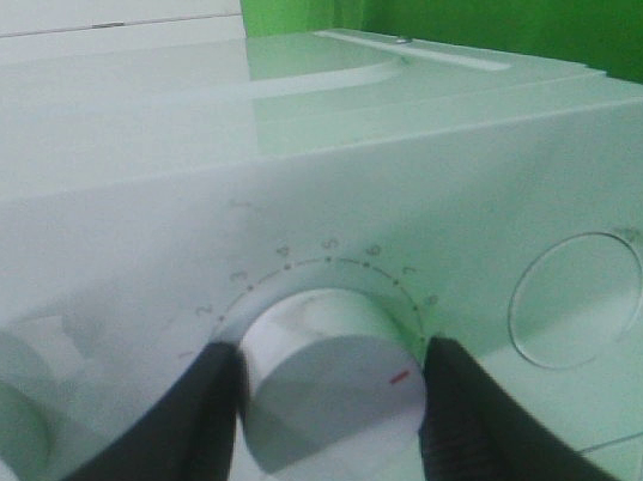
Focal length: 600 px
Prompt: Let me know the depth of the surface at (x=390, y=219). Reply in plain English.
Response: In camera coordinates, the surface at (x=390, y=219) has a depth of 4.5 inches.

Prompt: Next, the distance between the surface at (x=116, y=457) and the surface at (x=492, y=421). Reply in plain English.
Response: From the surface at (x=116, y=457) to the surface at (x=492, y=421) it is 2.1 inches.

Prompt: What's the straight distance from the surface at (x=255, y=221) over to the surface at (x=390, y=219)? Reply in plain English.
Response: Measured point to point, the surface at (x=255, y=221) and the surface at (x=390, y=219) are 1.0 inches apart.

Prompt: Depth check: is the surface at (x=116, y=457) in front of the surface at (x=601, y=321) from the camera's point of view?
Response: Yes.

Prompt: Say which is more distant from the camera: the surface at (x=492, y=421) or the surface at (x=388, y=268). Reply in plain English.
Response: Of the surface at (x=492, y=421) and the surface at (x=388, y=268), the one sitting further away is the surface at (x=388, y=268).

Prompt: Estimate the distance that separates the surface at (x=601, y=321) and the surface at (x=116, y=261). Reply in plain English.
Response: The distance separating the surface at (x=601, y=321) and the surface at (x=116, y=261) is roughly 4.1 inches.

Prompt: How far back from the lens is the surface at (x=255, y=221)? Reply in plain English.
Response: The scene depth at the surface at (x=255, y=221) is 4.2 inches.

